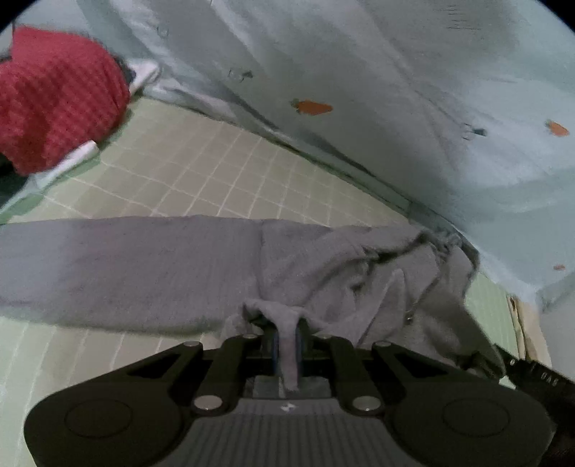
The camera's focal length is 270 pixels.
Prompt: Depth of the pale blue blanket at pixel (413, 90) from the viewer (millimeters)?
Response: I'd estimate 309 mm.

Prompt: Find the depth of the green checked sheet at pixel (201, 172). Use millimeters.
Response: Estimated at 364 mm.

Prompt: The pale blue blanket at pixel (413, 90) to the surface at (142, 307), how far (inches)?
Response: The distance is about 18.1 in.

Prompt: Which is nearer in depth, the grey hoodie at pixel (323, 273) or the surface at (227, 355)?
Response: That's the surface at (227, 355).

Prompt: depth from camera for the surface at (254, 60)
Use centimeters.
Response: 32.9 cm, roughly.

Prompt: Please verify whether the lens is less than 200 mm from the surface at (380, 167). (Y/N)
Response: N.

